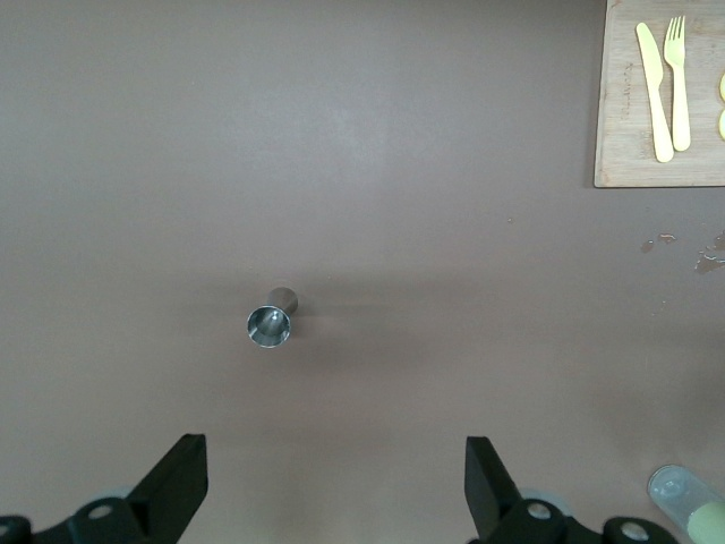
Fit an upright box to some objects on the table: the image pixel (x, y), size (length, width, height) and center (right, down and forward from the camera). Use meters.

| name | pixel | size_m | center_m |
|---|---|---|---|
| metal cup | [269, 325] | [0.045, 0.043, 0.110] | [-0.107, 0.052, 0.540] |

